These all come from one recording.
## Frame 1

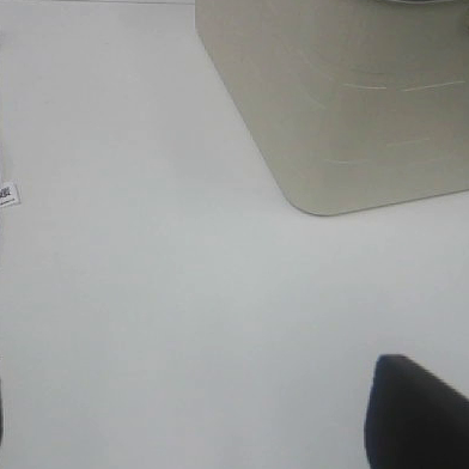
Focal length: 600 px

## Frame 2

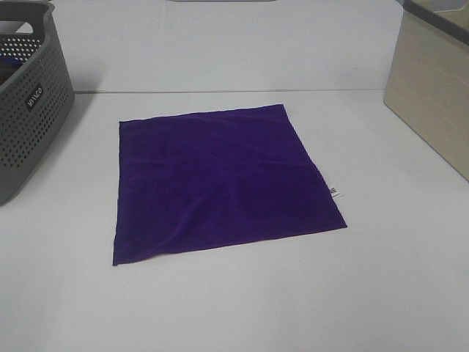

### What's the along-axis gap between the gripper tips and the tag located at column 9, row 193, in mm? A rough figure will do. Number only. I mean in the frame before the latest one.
358

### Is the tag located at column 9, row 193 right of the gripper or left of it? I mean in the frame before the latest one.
left

